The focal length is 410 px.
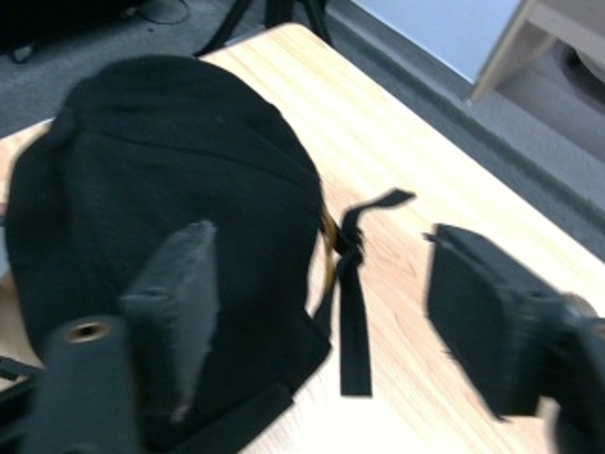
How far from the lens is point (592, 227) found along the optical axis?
1288 mm

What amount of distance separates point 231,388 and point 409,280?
0.304m

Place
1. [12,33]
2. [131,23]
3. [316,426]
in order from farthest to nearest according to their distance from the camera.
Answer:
1. [131,23]
2. [12,33]
3. [316,426]

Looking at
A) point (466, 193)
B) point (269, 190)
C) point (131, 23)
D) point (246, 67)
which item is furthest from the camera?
point (131, 23)

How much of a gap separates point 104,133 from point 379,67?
163.0cm

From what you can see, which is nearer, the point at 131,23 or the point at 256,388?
the point at 256,388

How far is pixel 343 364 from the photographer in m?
0.218

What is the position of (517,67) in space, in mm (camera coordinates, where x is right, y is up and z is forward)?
(823, 615, 1604)

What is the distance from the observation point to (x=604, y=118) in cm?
155.6

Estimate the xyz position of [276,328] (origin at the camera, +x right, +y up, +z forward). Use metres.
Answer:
(-0.011, -0.042, 0.169)

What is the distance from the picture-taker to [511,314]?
0.069 meters

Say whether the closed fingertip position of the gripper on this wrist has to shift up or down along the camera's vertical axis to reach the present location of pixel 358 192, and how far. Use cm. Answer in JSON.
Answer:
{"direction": "up", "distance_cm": 4.7}

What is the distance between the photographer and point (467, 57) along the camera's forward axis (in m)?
1.435

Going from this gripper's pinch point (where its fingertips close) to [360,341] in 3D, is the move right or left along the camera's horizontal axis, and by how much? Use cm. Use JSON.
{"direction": "right", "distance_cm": 2.6}

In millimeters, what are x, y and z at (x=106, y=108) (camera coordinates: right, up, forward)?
(-77, 47, 159)

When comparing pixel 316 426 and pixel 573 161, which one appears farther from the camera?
pixel 573 161

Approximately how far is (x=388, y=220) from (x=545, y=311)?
0.405 meters

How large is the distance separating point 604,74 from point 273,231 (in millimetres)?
1887

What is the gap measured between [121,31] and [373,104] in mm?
1336

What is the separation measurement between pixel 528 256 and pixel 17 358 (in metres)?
0.516

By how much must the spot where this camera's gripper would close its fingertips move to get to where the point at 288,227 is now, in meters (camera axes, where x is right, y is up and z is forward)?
(-0.010, 0.006, 0.054)

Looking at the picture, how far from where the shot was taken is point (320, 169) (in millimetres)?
496

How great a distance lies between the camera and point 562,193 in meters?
1.345

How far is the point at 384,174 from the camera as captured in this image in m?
0.504

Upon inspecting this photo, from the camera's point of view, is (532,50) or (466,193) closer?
(466,193)

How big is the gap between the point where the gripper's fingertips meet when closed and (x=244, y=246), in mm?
50

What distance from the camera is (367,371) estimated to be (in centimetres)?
21.7
